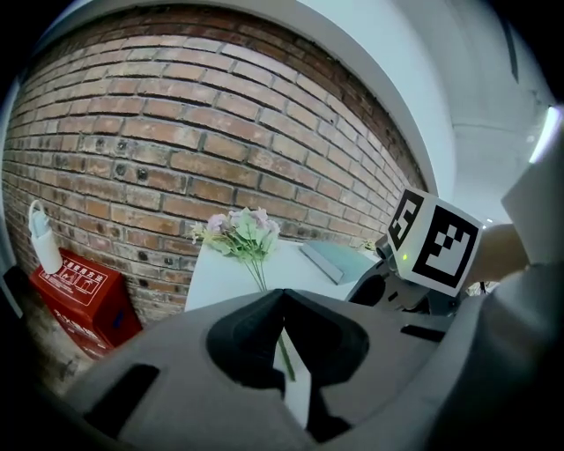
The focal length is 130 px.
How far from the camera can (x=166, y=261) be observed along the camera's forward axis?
0.318 metres

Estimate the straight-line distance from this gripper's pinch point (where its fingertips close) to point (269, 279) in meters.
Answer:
0.127

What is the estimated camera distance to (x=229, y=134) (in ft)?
0.932

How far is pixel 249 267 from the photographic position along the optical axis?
9.45 inches

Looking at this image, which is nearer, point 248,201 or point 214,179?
point 214,179

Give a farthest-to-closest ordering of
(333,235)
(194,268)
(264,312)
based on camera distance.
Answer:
(333,235), (194,268), (264,312)

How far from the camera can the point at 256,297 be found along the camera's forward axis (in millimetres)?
89

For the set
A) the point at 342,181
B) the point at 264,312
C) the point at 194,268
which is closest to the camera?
the point at 264,312

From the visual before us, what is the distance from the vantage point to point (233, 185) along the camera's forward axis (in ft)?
1.090

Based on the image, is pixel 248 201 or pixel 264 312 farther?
pixel 248 201

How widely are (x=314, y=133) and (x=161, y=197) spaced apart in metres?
0.472

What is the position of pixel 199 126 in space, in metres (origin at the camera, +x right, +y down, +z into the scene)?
(-0.202, -0.241, 0.249)

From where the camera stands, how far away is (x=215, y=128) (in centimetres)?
26.6

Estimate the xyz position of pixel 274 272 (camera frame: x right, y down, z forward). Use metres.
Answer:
(-0.015, 0.094, 0.251)

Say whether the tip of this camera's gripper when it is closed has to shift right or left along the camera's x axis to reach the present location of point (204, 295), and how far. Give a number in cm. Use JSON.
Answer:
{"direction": "left", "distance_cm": 10.9}

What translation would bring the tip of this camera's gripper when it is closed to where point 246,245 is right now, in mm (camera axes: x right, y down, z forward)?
(-71, -17, 117)

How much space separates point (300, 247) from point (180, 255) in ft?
1.225

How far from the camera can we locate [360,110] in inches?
15.28

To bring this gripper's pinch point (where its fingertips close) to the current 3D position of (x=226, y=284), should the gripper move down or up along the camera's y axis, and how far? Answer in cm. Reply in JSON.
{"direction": "down", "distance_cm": 3.5}

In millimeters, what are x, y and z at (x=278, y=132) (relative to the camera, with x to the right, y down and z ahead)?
(-12, -257, 325)

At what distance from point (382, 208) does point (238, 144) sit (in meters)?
0.742

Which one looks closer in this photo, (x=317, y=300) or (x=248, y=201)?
(x=317, y=300)

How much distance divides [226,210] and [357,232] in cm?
58.1

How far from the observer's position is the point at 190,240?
0.332m

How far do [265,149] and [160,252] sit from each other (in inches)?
16.67

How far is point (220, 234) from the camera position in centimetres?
23.2

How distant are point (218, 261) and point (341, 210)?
0.470m
